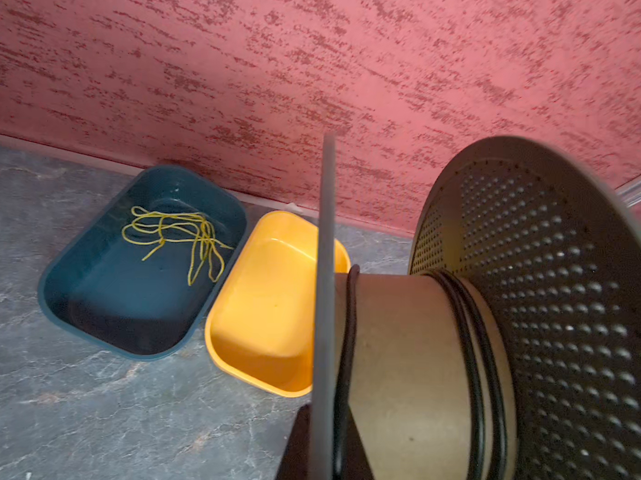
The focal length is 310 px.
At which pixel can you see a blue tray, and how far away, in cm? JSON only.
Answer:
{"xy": [100, 299], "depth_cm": 39.2}

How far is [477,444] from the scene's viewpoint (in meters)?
0.099

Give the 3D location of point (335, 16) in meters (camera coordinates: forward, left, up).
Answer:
(0.348, -0.017, 0.232)

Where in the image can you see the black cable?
(476, 384)

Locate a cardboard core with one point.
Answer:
[405, 376]

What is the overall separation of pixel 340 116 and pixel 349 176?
0.124 meters

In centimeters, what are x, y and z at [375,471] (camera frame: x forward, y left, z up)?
(9.7, -1.7, -6.8)

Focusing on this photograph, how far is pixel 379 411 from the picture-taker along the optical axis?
0.099 meters

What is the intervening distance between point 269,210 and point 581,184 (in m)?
0.527

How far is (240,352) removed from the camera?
434 millimetres

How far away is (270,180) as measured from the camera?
1.852 ft

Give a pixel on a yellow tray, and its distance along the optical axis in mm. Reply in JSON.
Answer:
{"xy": [229, 319], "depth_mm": 448}

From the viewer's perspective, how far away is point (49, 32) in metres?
0.352

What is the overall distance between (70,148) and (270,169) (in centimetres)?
30.2

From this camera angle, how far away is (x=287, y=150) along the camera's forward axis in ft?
1.663

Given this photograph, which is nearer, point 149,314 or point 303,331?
point 149,314

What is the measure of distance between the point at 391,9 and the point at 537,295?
1.163 ft

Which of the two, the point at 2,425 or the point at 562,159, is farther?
the point at 2,425

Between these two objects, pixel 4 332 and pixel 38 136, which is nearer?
pixel 4 332

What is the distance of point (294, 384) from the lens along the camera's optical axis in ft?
1.366

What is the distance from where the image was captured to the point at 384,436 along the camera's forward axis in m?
0.098
